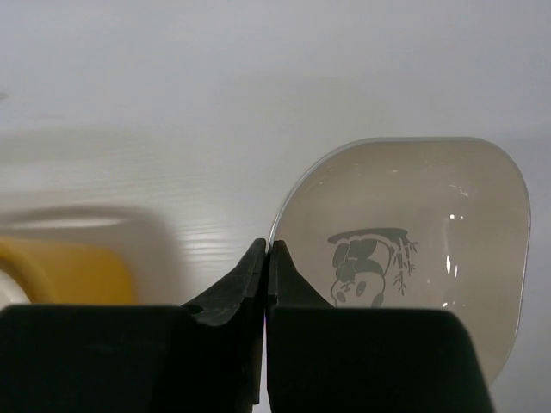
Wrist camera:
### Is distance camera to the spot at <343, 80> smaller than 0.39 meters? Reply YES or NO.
YES

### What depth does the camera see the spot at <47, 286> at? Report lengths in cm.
about 15.8 centimeters

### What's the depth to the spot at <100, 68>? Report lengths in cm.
about 27.8 centimeters

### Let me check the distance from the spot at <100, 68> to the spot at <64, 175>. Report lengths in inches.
about 3.7 inches

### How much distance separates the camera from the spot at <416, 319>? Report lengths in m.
about 0.033 meters

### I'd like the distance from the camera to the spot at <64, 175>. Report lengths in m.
about 0.274 meters

